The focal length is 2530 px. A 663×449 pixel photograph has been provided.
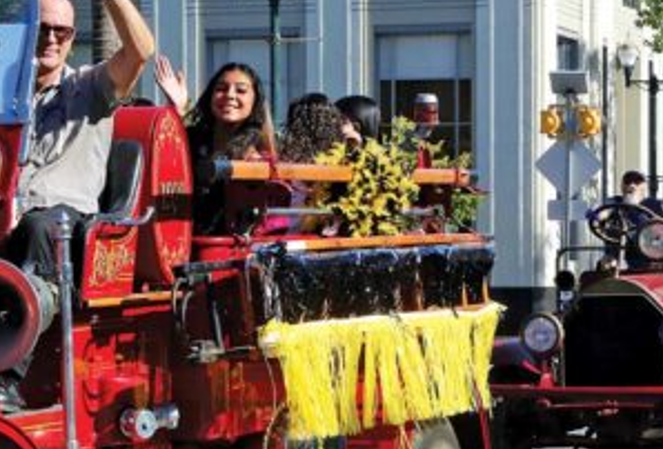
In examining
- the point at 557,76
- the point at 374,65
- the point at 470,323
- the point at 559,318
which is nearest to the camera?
the point at 470,323

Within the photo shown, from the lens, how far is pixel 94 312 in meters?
6.88

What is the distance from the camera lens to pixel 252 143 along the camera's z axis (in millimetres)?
8330

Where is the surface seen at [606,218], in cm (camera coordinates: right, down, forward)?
(182, -4, 1669)

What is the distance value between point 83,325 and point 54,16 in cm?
105

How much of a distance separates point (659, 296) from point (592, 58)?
31.6 metres

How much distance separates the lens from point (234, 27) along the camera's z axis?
1756 inches

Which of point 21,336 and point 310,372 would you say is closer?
point 21,336

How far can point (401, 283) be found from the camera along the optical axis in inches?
340

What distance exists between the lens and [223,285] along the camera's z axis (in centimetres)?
748

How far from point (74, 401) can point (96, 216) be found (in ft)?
1.72

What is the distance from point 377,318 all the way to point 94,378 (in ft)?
4.84

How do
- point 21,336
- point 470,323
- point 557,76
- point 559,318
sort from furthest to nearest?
point 557,76
point 559,318
point 470,323
point 21,336

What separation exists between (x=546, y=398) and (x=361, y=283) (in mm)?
7329

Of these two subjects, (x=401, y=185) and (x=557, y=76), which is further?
(x=557, y=76)

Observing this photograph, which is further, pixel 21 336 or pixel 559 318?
pixel 559 318

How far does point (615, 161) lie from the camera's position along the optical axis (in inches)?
1968

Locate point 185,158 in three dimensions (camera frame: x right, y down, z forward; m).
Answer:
(-0.43, -0.20, 7.56)

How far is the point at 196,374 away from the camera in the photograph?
24.2 feet

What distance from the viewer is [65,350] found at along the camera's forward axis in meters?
6.54

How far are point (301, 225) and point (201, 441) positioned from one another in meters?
1.30

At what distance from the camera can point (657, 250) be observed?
53.3 feet

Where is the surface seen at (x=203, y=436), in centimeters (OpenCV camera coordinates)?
(-37, 62, 738)
